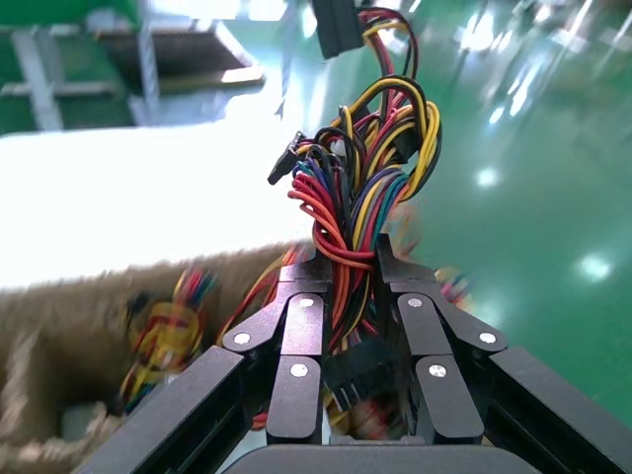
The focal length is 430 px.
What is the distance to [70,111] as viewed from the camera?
2.078 meters

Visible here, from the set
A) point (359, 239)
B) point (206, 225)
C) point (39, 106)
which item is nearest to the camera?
point (359, 239)

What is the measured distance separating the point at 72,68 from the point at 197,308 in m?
2.596

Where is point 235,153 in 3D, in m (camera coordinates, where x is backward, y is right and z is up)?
(-0.932, -0.172, 0.179)

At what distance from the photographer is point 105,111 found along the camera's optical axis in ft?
6.957

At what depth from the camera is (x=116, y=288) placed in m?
0.311

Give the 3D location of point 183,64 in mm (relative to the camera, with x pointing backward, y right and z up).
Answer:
(-1655, -506, 658)

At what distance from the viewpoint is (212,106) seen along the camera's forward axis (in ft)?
5.298

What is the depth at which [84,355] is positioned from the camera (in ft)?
1.097

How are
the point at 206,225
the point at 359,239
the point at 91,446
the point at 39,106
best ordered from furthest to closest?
the point at 39,106 → the point at 206,225 → the point at 91,446 → the point at 359,239

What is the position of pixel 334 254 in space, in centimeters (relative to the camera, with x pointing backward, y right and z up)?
(-14.1, 0.6, -0.6)

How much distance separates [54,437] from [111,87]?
2.342 metres

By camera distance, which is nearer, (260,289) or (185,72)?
(260,289)

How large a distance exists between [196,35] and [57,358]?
186.5 centimetres

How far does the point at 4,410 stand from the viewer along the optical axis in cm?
25.0

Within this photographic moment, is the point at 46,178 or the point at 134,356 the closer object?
the point at 134,356

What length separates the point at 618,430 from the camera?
2.91 inches

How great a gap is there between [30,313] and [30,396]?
57mm

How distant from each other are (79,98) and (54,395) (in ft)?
7.366

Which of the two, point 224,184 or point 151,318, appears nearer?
point 151,318

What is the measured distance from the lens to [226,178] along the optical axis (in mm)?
861

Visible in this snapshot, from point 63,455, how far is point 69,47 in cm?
291.7

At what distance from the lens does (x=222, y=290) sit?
333 millimetres
